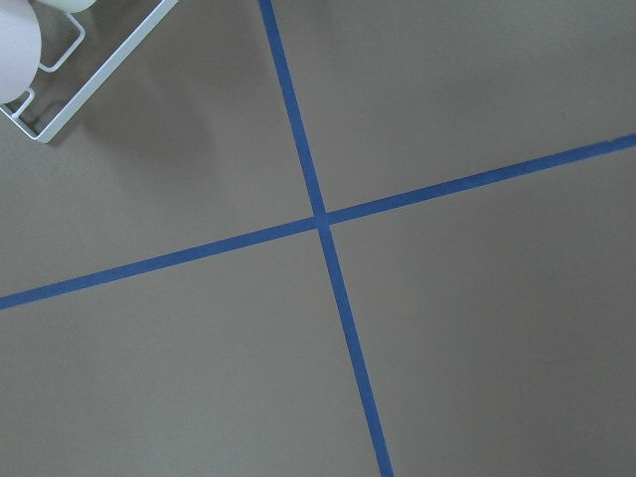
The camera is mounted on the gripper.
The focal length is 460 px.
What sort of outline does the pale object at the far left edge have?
Rounded, like part of a circle
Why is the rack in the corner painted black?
The rack in the corner is actually white, not black.
how about the taped table at (447,347), is it farther than 16 centimetres from the camera
yes
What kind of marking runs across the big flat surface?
Two straight blue lines cross each other on the plain grey surface.
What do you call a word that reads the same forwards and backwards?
A palindrome
